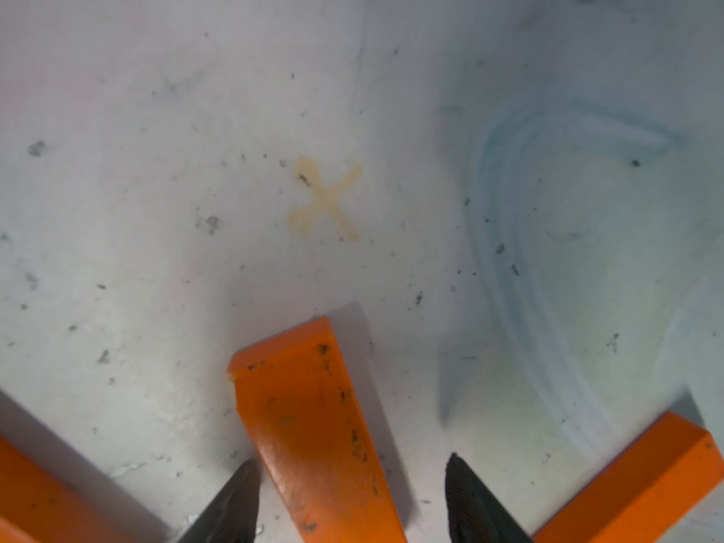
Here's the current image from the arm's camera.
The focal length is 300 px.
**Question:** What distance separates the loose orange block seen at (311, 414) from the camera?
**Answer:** 7.6 centimetres

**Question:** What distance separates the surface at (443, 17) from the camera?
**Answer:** 7.9 centimetres

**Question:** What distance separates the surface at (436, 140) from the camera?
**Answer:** 8.4 centimetres

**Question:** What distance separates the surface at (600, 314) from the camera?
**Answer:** 10.7 centimetres

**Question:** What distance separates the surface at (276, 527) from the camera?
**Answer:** 9.6 centimetres

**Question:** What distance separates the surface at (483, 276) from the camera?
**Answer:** 9.5 centimetres

